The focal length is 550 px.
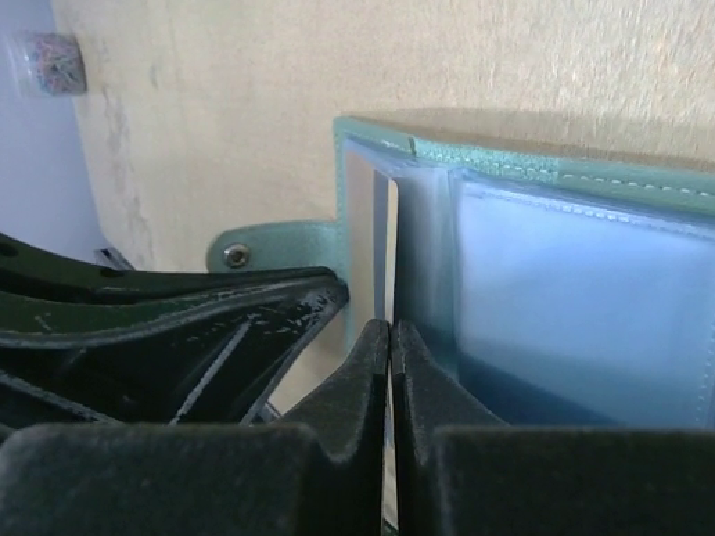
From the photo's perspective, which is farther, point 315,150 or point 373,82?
point 315,150

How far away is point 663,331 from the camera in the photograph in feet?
0.303

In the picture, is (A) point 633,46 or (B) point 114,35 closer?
(A) point 633,46

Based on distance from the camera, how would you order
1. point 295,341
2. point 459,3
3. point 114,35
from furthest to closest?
1. point 114,35
2. point 295,341
3. point 459,3

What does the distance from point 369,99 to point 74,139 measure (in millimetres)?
600

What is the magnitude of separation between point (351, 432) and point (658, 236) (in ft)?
0.204

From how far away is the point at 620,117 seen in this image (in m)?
0.104

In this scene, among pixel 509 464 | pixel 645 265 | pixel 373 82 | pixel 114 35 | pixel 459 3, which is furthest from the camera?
pixel 114 35

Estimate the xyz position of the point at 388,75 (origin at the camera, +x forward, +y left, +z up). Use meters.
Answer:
(0.160, -0.009, 0.057)

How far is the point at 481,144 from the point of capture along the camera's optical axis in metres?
0.136

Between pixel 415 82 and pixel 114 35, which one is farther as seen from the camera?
pixel 114 35

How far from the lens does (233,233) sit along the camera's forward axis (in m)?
0.194

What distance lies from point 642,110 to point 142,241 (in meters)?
0.471

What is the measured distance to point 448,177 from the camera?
0.133 meters

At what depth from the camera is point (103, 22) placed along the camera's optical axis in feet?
1.410

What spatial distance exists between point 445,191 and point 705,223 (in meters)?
0.061

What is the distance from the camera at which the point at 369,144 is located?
166 mm

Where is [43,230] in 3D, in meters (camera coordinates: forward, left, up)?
(0.668, 0.372, 0.044)

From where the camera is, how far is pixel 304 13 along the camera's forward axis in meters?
0.191

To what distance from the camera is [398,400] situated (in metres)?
0.089

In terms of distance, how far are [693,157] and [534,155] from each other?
34 mm

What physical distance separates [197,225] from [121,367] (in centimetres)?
17.9

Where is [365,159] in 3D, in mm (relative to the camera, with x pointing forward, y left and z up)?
(165, -2, 33)
